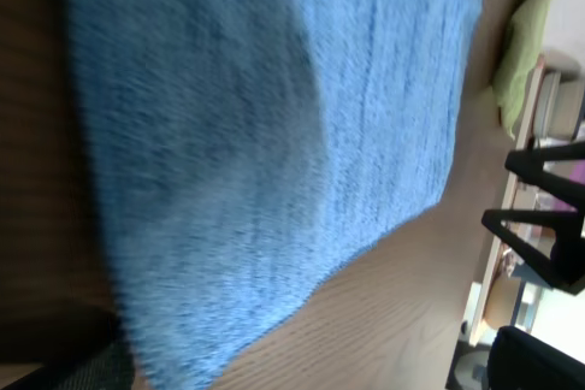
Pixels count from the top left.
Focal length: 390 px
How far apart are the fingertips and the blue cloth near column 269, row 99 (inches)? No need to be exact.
3

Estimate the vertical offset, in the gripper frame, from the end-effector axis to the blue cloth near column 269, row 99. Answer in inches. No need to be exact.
2 up

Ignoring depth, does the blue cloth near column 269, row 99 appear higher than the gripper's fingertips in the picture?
yes

